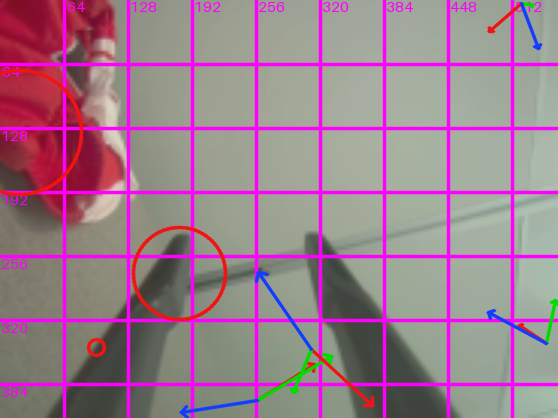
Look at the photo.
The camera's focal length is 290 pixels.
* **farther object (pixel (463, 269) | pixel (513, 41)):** pixel (463, 269)
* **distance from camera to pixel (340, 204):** 775 millimetres
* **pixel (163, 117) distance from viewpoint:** 644 millimetres
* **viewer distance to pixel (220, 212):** 737 millimetres
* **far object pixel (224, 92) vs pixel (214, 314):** pixel (214, 314)
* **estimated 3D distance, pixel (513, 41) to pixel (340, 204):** 522 millimetres
